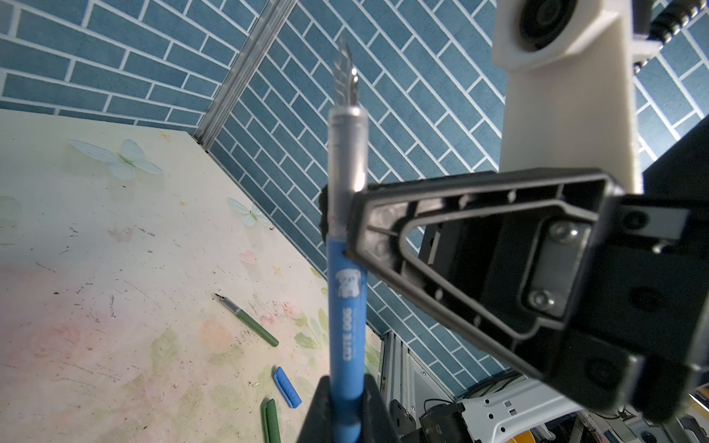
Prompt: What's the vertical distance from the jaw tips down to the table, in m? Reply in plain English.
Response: The tips are 0.260 m up.

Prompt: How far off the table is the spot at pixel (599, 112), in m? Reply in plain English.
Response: It's 0.380 m up.

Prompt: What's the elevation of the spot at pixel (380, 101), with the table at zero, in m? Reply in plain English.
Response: It's 0.367 m up.

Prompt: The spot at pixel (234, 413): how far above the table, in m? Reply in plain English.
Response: It's 0.000 m up.

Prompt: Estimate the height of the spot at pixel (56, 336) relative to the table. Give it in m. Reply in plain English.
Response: Its height is 0.000 m.

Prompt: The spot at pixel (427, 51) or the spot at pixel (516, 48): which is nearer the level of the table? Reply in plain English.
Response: It's the spot at pixel (516, 48).

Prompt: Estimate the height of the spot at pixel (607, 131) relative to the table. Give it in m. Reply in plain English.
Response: Its height is 0.378 m.

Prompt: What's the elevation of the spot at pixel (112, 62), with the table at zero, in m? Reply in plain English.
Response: It's 0.101 m up.

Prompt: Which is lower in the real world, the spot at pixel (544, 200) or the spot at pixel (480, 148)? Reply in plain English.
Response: It's the spot at pixel (544, 200).

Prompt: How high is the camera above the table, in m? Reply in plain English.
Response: The camera is at 0.326 m.

